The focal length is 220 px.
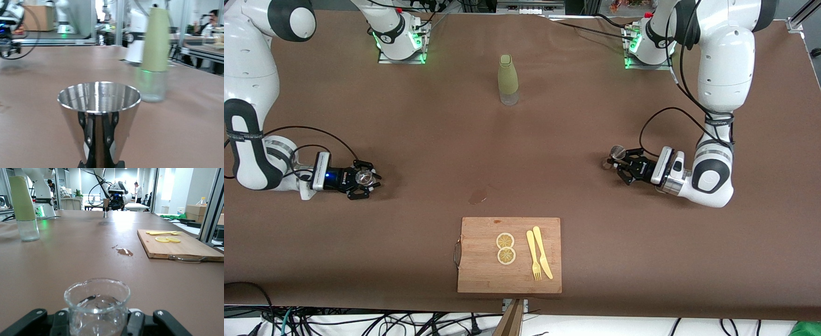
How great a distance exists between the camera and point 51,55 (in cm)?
124.0

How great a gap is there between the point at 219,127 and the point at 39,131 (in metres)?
0.36

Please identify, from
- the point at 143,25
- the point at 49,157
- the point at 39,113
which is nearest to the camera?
the point at 49,157

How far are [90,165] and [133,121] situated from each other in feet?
1.13

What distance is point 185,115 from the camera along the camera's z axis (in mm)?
497

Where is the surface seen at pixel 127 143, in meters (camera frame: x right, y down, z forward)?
(0.027, 0.104, 0.377)

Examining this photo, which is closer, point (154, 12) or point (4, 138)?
point (4, 138)

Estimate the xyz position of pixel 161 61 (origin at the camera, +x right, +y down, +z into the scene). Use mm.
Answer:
(125, -57, 547)

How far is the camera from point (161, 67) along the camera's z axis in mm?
550

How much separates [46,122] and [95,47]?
4.090ft

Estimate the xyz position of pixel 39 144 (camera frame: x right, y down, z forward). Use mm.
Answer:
(-121, 103, 362)

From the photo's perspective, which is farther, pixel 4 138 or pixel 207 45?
pixel 207 45

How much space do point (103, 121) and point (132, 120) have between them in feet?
0.06

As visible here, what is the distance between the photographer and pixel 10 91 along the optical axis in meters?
0.62

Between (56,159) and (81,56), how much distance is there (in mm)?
926

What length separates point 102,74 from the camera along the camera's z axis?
0.84m

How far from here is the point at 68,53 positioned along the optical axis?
1329 millimetres

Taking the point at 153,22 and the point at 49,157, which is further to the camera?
the point at 153,22

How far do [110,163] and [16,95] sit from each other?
0.53m

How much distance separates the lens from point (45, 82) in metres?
0.71

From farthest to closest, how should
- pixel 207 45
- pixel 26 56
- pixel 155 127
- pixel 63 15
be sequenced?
pixel 63 15, pixel 207 45, pixel 26 56, pixel 155 127

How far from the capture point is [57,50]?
1417 millimetres

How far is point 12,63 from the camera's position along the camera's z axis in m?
0.98
